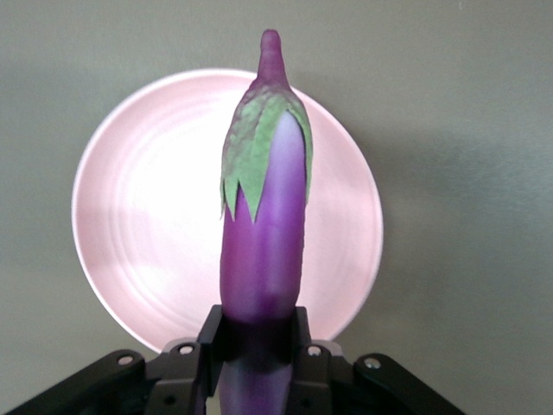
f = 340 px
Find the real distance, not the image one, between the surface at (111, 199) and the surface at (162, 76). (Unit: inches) 3.5 inches
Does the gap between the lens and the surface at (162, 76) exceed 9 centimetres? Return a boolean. true
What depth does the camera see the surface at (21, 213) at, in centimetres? Roughly 24.9 centimetres.
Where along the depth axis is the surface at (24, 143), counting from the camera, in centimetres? Roughly 23.7 centimetres.
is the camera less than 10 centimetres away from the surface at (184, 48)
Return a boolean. false
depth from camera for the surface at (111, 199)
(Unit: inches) 8.8 inches or so.
